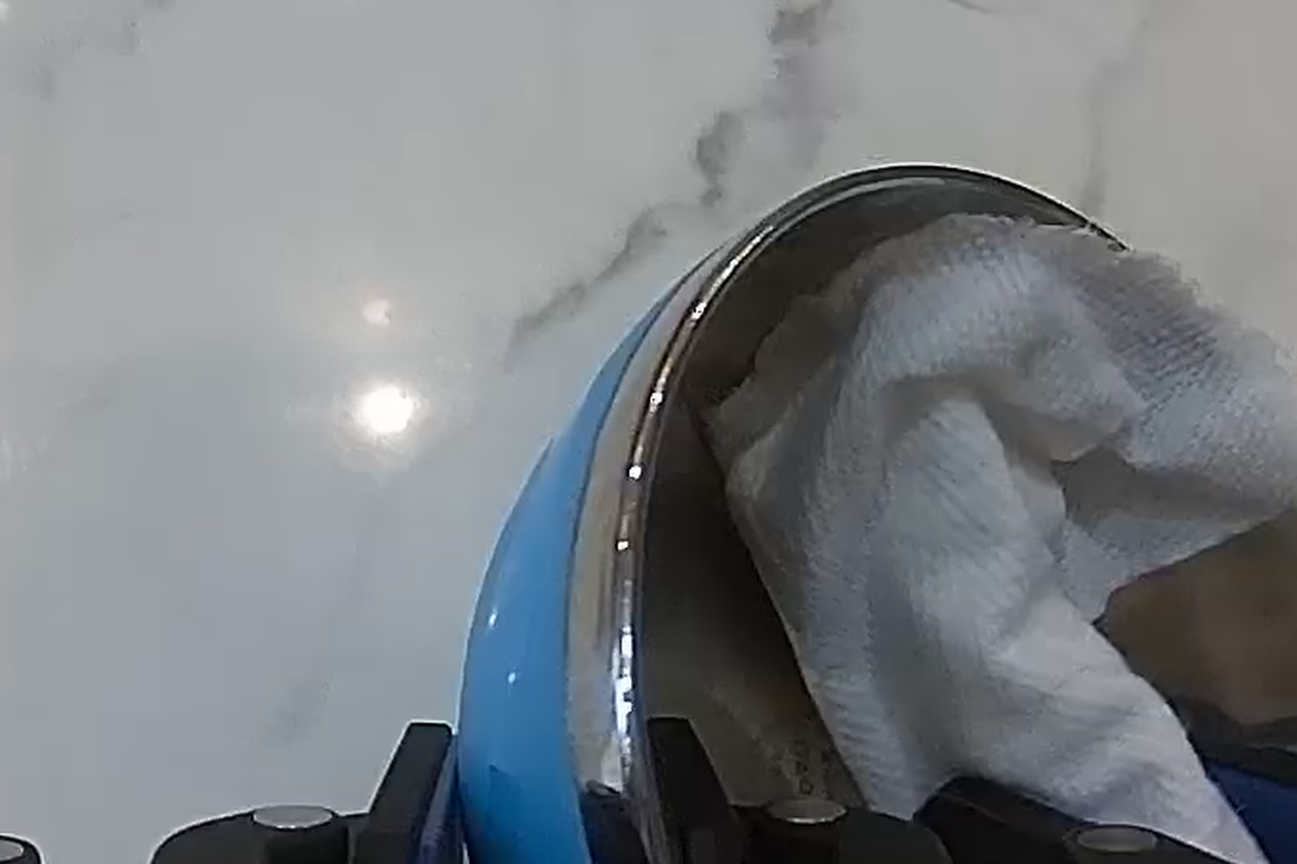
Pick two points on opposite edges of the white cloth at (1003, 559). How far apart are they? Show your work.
True span ≈ 6.7 cm
Edges: (962, 773), (1069, 225)
Apparent span = √((1069 − 962)² + (773 − 225)²) = 558 px
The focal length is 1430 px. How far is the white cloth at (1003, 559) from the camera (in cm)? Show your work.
Distance from the camera = focal length × true span / apparent span = 1430 × 6.7 / 558 = 17.2 cm
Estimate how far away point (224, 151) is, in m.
0.279
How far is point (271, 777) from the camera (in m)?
0.208
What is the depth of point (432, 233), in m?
0.272
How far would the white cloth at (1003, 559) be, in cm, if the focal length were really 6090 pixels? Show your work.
Distance from the camera = focal length × true span / apparent span = 6090 × 6.7 / 558 = 73.1 cm
